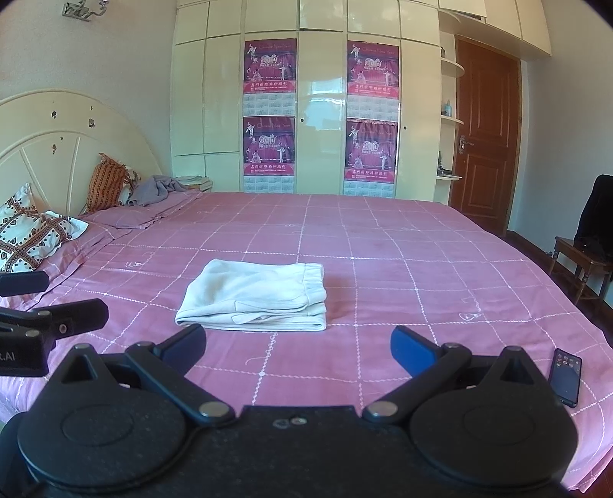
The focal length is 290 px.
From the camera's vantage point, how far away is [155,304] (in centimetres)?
57.6

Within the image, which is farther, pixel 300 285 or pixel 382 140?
pixel 382 140

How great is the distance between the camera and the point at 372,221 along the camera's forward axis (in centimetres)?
112.3

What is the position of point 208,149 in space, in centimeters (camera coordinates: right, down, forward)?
(-72.1, -87.3, 202.9)

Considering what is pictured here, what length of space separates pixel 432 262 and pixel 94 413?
0.85 meters

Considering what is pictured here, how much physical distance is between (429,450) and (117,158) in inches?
70.76

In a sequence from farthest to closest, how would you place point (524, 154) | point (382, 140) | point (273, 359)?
point (524, 154) → point (382, 140) → point (273, 359)

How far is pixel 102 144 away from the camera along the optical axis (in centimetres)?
117.2

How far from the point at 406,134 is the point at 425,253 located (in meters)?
1.47

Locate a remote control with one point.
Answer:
(564, 375)

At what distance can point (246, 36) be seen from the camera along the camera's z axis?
1.64 meters

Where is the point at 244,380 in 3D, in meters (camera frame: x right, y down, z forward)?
(-0.085, 0.178, 0.393)

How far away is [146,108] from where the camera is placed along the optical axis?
1.55 meters

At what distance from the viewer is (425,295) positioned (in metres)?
0.63

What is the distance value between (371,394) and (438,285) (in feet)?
1.32

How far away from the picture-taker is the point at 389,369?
1.373ft

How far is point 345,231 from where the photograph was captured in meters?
1.00

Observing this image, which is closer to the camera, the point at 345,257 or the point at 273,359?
the point at 273,359
